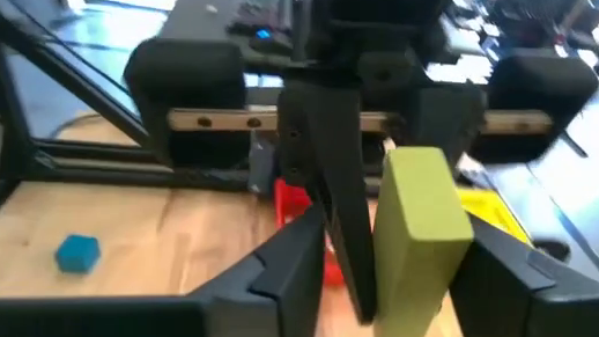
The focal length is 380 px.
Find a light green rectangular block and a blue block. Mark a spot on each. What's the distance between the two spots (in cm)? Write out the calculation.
Light green rectangular block: pixel (424, 234), depth: about 8.4 cm
Blue block: pixel (78, 253), depth: about 40.8 cm
Offset in the image plane: about 32.6 cm
Depth offset = 40.8 - 8.4 = 32.4 cm
Straight-line distance = sqrt(offset in the image plane^2 + depth offset^2) = sqrt(32.6^2 + 32.4^2) = 46.0 cm
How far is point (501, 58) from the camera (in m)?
0.17
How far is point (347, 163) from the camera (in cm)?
13.4
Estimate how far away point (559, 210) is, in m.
2.27
